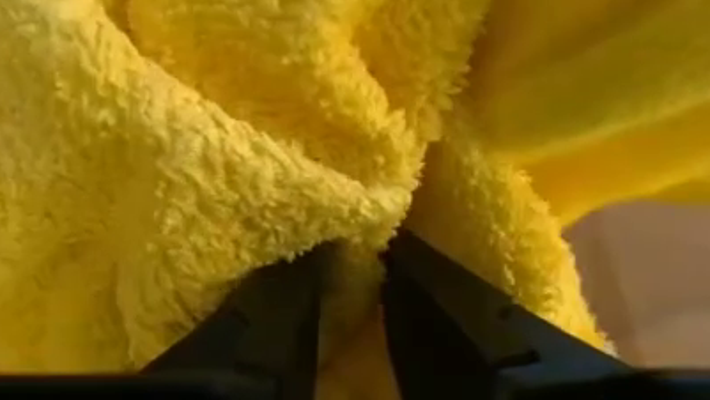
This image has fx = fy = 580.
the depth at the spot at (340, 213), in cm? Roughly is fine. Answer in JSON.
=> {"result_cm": 8}
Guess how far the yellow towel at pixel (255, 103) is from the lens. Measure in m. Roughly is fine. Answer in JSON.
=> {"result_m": 0.08}
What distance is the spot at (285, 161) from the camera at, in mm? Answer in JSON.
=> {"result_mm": 82}
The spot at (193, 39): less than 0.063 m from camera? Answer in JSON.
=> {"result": false}
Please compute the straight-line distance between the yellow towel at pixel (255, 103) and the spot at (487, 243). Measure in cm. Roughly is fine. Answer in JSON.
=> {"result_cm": 4}
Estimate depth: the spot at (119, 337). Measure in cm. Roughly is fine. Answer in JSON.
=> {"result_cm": 9}
